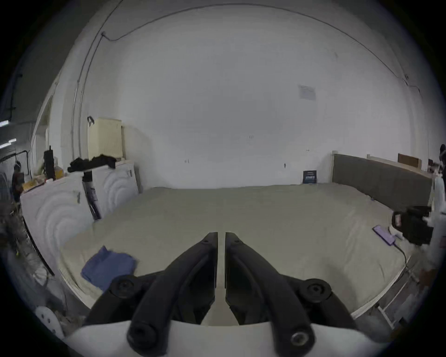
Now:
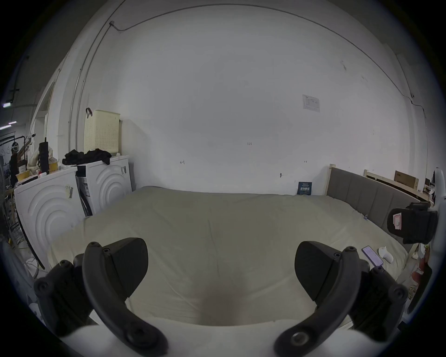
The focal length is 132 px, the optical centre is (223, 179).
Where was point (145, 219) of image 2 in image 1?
[155, 217]
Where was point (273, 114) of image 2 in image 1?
[272, 106]
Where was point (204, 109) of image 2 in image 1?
[203, 108]
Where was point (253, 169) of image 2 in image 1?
[257, 162]
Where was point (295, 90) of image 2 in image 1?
[290, 81]
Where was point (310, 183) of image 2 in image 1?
[315, 171]
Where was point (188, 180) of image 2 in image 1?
[194, 178]
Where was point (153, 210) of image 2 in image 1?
[162, 208]
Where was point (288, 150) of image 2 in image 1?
[289, 140]
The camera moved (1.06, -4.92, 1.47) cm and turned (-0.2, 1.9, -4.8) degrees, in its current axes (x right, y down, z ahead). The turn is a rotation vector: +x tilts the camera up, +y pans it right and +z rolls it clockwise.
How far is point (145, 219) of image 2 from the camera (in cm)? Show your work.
Same point in image 1: (155, 217)
Lens distortion: too large to triangulate
Estimated depth ≈ 66.7 cm
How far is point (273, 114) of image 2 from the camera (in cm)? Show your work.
Same point in image 1: (272, 106)
Lens distortion: too large to triangulate
Estimated depth ≈ 110.1 cm
